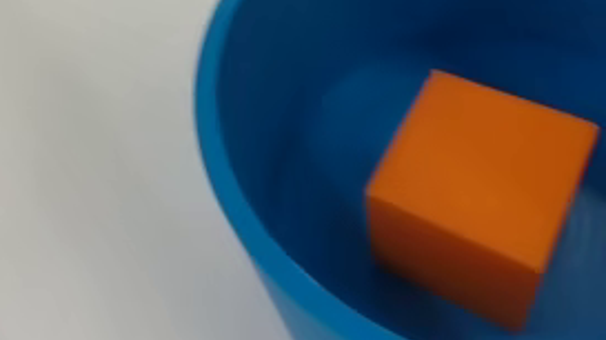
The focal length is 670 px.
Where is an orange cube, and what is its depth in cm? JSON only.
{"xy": [478, 192], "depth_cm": 19.9}
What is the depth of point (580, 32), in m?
0.258
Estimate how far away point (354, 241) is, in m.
0.248
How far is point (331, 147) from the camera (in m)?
0.265
